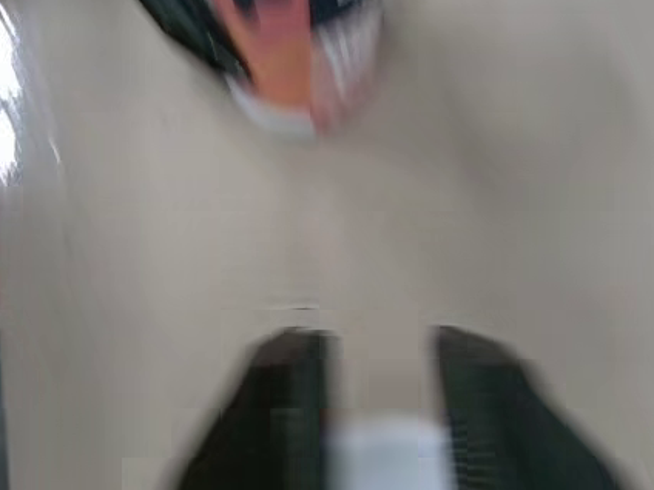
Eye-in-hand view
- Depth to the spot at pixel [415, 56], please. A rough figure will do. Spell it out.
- Twenty-five centimetres.
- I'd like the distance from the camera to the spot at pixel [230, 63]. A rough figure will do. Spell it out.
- Twenty-two centimetres.
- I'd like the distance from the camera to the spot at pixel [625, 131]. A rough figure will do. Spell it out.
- Twenty-three centimetres.
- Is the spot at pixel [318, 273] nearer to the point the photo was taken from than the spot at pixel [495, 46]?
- Yes.
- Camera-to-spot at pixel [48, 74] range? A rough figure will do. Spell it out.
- Twenty-five centimetres.
